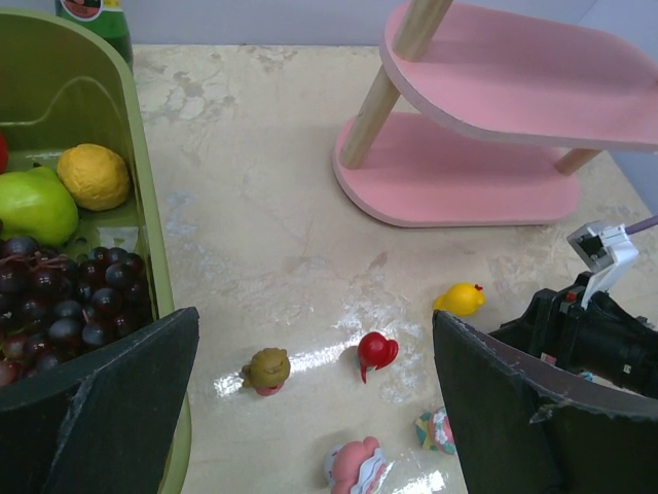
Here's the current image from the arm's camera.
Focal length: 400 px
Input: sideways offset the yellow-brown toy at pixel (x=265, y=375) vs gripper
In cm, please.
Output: Left by 5.1 cm
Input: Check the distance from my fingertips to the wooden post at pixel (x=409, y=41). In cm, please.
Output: 28.9 cm
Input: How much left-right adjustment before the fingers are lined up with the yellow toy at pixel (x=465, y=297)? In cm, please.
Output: Right by 15.3 cm
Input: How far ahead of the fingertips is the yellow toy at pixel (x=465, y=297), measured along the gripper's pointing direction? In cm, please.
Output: 17.4 cm
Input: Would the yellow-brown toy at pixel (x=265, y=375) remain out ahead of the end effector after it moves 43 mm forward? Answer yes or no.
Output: Yes
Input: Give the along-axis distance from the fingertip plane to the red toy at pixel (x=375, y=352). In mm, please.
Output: 103 mm
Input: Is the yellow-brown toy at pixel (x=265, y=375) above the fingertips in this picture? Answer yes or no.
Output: No
